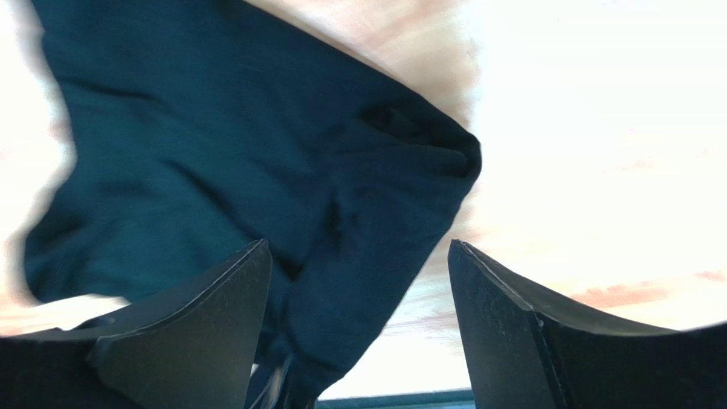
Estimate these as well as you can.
Depth-wise, the point at [226, 218] or the point at [388, 205]: which comes first? Return JSON.

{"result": "point at [388, 205]"}

i need the depth for the point at [654, 270]
Give it in millimetres. A rough figure will do. Return JSON.

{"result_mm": 223}

What distance separates the point at [381, 67] from the camera (millimetres)? A rough figure will do. Return JSON.

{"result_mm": 203}

Need depth of the point at [407, 85] from the camera. Give it in millimetres. A rough figure will do. Return JSON.

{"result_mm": 204}

Please estimate how far the point at [549, 16] lies from the point at [226, 218]. Give it in millimetres. A rough figure will do. Return JSON.

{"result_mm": 213}

